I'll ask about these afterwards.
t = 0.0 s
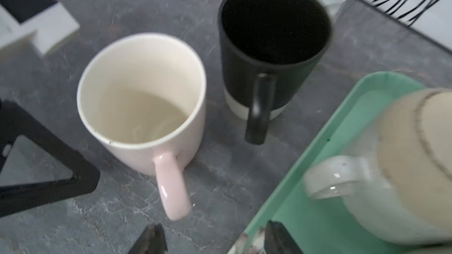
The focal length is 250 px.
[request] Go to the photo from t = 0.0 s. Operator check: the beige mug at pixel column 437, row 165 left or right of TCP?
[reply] Right for the beige mug at pixel column 437, row 165.
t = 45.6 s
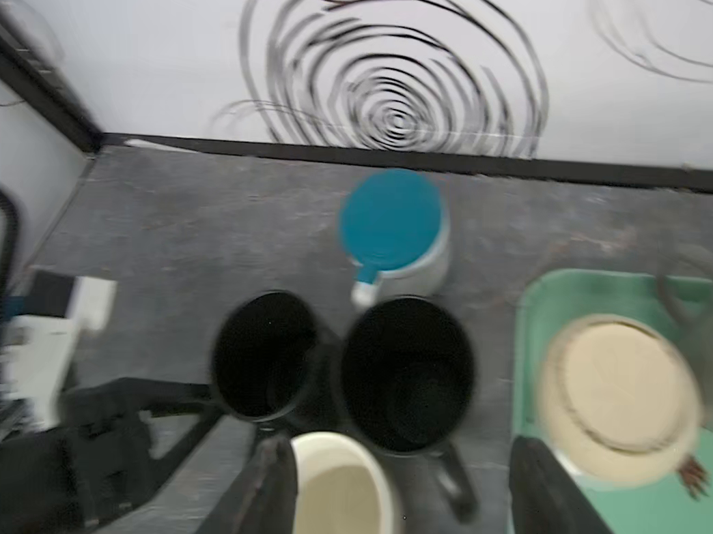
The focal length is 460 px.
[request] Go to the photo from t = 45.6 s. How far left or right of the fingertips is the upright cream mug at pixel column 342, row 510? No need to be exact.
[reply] I'd say 3 centimeters left.
